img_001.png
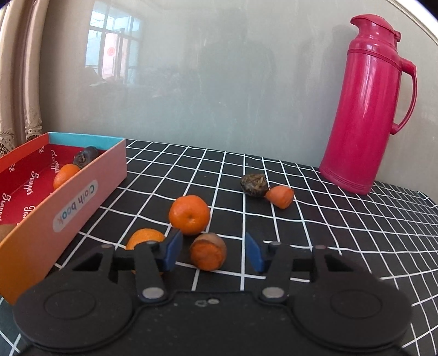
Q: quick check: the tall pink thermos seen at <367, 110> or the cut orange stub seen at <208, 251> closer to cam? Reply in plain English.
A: It's the cut orange stub.
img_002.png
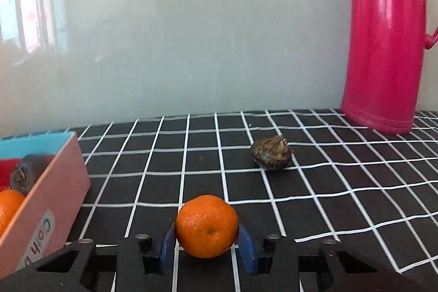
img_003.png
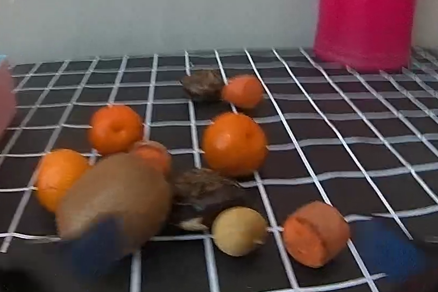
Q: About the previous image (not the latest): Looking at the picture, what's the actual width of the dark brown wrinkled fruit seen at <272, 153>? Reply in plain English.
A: About 38 mm, judging by the image.
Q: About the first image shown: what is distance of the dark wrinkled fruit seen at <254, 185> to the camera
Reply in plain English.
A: Roughly 274 mm.
